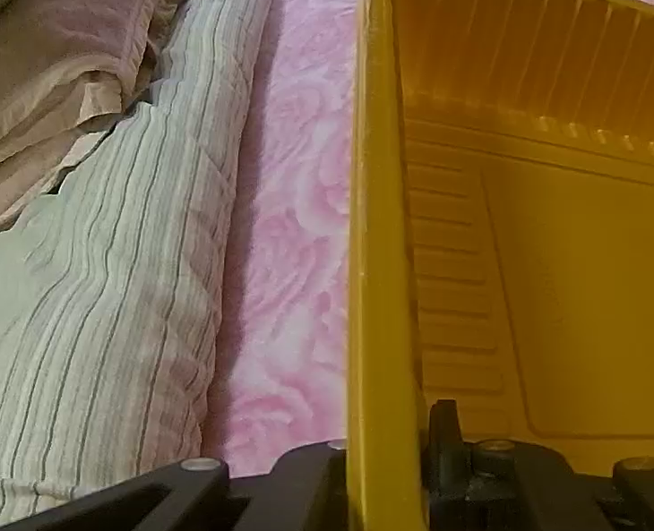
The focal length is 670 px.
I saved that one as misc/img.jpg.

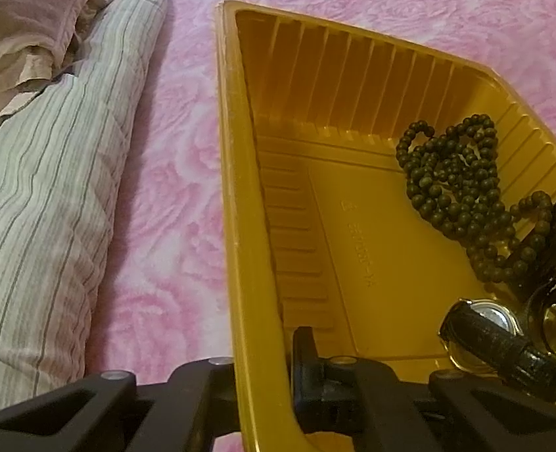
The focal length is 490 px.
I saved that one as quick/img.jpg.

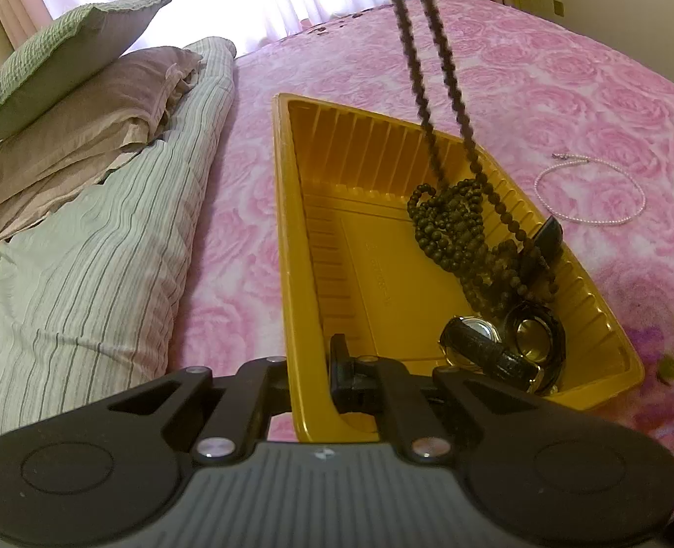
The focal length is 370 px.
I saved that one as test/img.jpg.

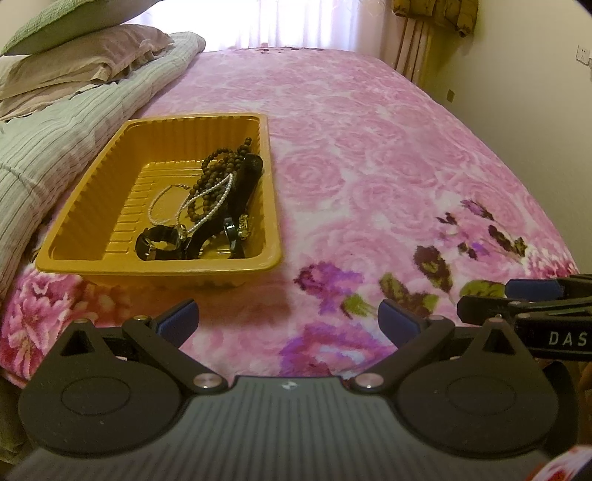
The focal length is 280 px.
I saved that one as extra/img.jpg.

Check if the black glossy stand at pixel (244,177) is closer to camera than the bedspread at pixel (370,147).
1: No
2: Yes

2

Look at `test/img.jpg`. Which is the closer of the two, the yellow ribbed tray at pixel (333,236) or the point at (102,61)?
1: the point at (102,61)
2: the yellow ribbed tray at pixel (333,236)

2

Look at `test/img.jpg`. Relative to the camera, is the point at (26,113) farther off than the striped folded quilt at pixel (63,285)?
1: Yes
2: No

1

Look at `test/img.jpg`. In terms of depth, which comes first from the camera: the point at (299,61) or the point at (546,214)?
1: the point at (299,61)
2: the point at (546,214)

2

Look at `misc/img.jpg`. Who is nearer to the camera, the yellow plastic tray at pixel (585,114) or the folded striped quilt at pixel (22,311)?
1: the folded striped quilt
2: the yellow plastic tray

2

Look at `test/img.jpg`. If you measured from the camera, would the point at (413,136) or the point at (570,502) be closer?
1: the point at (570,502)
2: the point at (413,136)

1

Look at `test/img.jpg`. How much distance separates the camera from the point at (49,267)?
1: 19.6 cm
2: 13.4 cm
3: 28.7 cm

3

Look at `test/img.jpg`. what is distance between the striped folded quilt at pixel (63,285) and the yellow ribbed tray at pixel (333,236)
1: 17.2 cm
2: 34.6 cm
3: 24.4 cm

3

